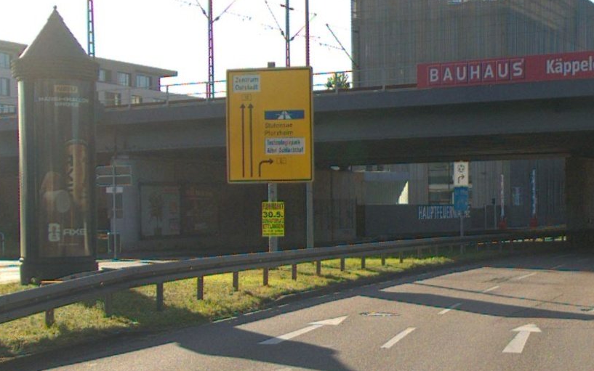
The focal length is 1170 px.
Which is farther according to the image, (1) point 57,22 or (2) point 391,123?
(2) point 391,123

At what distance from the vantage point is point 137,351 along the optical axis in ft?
49.2

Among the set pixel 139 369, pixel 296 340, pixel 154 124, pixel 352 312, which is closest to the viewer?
pixel 139 369

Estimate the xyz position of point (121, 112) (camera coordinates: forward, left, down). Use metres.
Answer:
(61.37, 8.76, -3.51)

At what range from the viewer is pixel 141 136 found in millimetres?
61956

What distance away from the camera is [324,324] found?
62.5 ft

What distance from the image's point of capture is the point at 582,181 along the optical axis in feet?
220

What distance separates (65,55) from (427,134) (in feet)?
97.1

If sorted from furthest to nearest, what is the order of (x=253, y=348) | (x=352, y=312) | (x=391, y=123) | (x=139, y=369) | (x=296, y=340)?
(x=391, y=123) > (x=352, y=312) > (x=296, y=340) > (x=253, y=348) > (x=139, y=369)

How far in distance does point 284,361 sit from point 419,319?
6.69m

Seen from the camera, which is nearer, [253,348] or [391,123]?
[253,348]

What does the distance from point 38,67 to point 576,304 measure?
12.1 m

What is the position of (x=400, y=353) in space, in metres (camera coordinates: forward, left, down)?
(14.90, -1.31, 2.05)

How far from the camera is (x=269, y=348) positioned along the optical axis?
50.9 feet

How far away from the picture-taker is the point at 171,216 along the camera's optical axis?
212 feet

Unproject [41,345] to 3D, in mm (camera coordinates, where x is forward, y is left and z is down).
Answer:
(14010, 2924, 1767)

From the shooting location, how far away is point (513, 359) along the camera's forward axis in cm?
1448

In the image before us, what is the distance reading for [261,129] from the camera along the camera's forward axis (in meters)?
32.7

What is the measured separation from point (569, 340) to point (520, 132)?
33.4 metres

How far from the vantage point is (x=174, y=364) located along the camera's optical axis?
13.7 metres

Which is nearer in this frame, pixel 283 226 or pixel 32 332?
pixel 32 332

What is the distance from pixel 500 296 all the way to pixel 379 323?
8551mm

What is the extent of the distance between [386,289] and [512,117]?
74.3 feet
